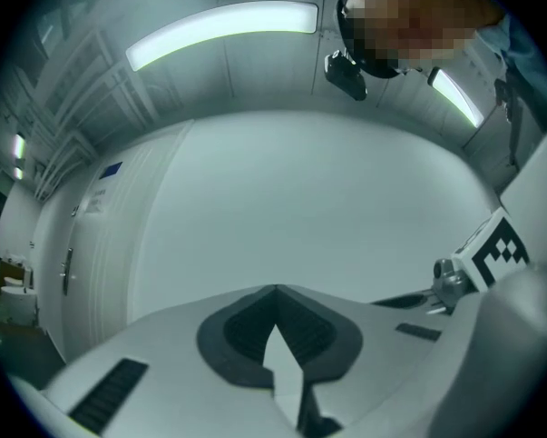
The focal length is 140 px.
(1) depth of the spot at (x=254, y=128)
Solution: approx. 0.631 m
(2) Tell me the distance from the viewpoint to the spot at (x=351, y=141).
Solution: approx. 0.605 m
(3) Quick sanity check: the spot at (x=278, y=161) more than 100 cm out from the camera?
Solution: no
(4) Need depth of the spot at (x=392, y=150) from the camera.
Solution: approx. 0.605 m
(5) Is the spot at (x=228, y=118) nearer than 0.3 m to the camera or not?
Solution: no
